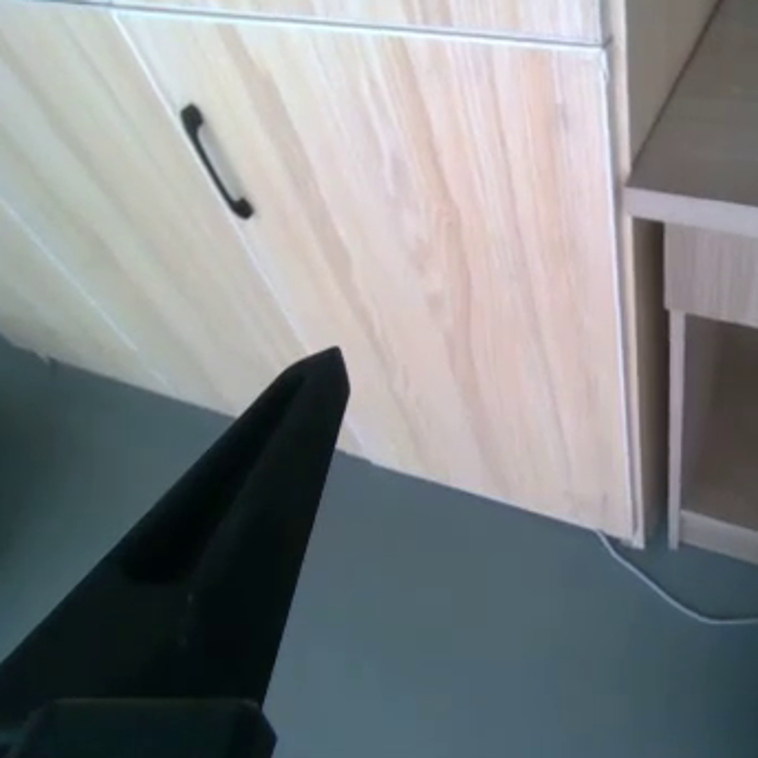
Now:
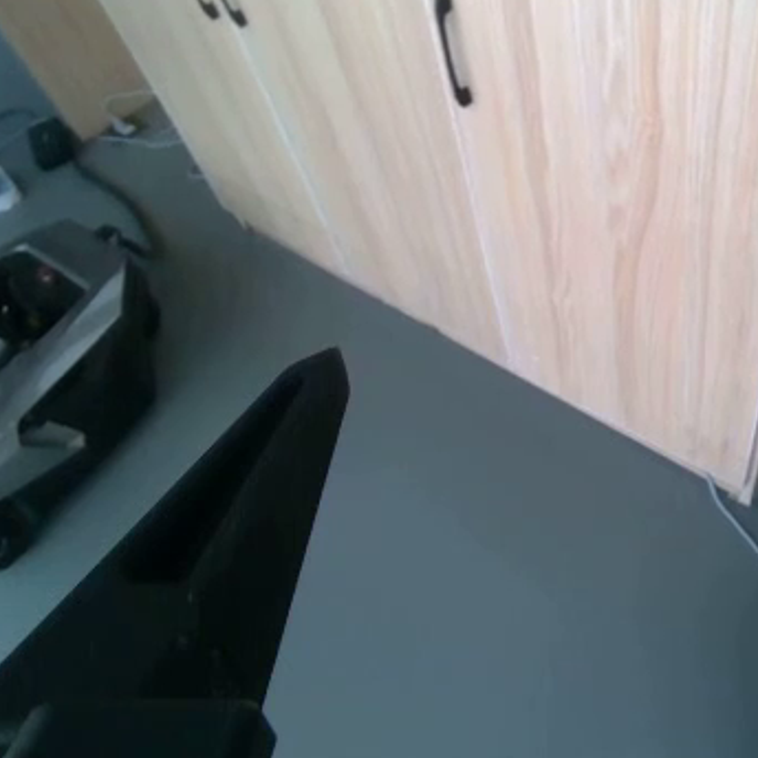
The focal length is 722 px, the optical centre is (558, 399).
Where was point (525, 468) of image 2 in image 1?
[407, 560]
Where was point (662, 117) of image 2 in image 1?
[454, 206]
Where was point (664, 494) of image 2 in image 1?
[555, 555]
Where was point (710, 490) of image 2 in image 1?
[602, 541]
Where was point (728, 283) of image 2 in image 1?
[564, 353]
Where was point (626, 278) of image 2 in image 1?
[462, 363]
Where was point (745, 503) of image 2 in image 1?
[640, 547]
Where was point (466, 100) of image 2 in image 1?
[245, 211]
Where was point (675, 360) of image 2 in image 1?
[532, 432]
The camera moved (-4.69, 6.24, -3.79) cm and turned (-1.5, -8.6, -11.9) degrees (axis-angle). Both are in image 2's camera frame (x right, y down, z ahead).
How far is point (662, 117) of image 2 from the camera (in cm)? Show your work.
Same point in image 1: (454, 206)
Lens distortion: small
Without the rotation = (454, 206) rotated by (1.5, 8.6, 11.9) degrees = (606, 181)
Disparity in y = 181 − 117 = 64 px
Pixels from centre = 181 − 399 = -218 px
Depth = (focal length × move down − pixels from centre × move ahead) ÷ disparity = (722 × 6.24 − (-218) × (-3.79)) ÷ 64 = (4505.28 − 826.22) ÷ 64 = 3679.06 ÷ 64 = 57.5 cm
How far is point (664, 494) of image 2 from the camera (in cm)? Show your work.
Same point in image 1: (555, 555)
Lens distortion: small
Without the rotation = (555, 555) rotated by (1.5, 8.6, 11.9) degrees = (633, 544)
Disparity in y = 544 − 494 = 50 px
Pixels from centre = 544 − 399 = 145 px
Depth = (focal length × move down − pixels from centre × move ahead) ÷ disparity = (722 × 6.24 − 145 × (-3.79)) ÷ 50 = (4505.28 − (-549.55)) ÷ 50 = 5054.83 ÷ 50 = 101.1 cm
